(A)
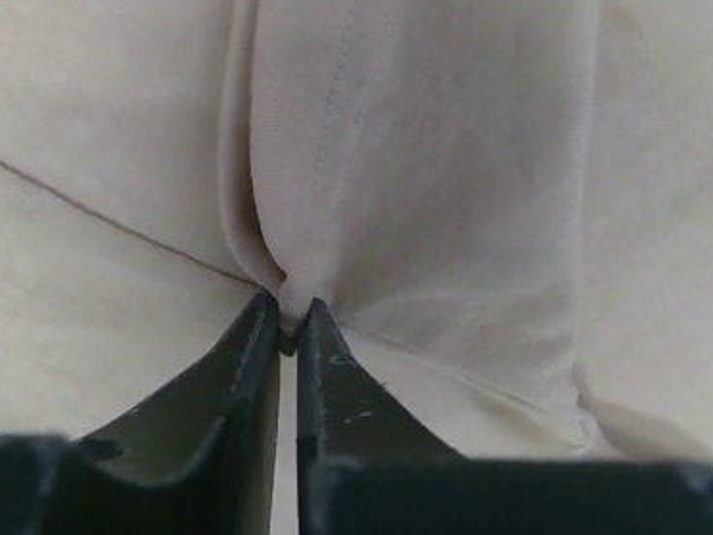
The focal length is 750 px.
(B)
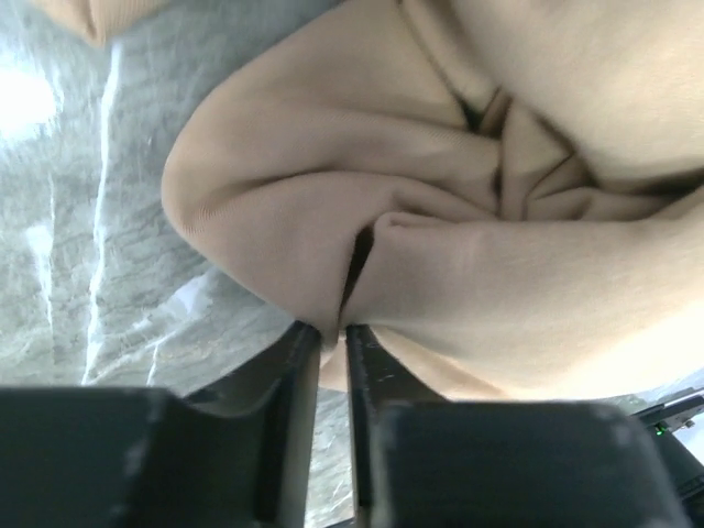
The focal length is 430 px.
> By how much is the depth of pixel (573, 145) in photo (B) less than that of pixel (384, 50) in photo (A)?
0.023 m
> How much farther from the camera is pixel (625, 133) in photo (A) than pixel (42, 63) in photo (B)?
0.070 m
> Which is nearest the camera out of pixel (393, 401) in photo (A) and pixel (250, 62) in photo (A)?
pixel (393, 401) in photo (A)
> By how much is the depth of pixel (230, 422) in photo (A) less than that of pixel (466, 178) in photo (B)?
0.039 m
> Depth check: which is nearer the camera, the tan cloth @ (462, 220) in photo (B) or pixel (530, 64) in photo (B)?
pixel (530, 64) in photo (B)
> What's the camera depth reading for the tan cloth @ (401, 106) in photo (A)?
approximately 0.141 m
